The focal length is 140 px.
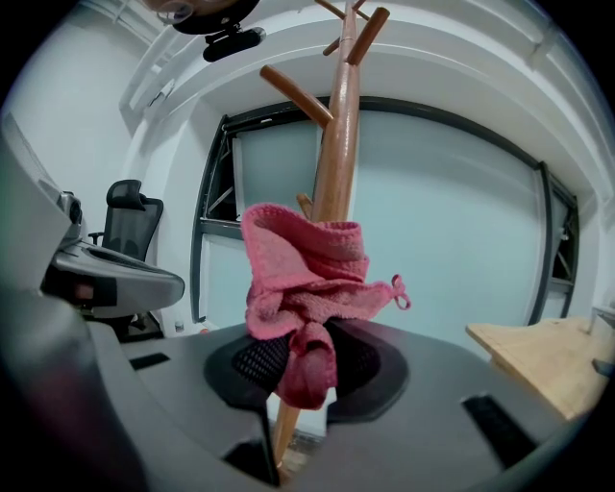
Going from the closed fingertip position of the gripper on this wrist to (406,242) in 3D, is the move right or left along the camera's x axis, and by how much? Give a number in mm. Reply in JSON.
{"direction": "right", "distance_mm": 450}

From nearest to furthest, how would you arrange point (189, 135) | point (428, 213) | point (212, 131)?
1. point (428, 213)
2. point (189, 135)
3. point (212, 131)

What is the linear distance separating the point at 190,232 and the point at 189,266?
23.8 centimetres

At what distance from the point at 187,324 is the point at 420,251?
1511 mm

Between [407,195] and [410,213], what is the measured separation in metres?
0.086

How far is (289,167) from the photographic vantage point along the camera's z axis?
77.7 cm

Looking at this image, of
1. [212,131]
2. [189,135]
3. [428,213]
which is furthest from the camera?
[212,131]

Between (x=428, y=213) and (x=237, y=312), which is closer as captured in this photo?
(x=428, y=213)

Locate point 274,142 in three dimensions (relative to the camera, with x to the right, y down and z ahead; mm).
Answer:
(-215, -652, 802)

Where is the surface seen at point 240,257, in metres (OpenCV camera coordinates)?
(-0.395, 0.075, 0.804)

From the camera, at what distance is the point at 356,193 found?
635mm

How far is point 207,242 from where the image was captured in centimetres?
87.3

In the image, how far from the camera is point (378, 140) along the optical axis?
0.595 m

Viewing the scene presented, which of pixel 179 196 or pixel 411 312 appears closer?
pixel 411 312

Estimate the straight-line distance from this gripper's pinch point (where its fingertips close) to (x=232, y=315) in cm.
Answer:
99.1

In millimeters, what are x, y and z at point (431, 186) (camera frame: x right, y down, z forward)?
(586, -272, 532)

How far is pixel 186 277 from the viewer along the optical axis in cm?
80.6

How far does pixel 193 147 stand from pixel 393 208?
1.196 m

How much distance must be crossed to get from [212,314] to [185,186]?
2.983ft

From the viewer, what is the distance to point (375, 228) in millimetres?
613

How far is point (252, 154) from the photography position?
2.824 ft

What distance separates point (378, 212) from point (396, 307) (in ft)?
1.480

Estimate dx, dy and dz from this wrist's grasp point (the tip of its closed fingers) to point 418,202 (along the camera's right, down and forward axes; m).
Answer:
(0.514, -0.247, 0.448)

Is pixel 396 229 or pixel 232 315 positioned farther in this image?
pixel 232 315

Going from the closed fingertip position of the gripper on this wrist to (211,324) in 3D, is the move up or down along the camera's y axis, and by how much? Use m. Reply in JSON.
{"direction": "down", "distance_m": 0.548}

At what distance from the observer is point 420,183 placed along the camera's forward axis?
548 mm

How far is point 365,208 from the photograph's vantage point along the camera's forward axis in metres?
0.624
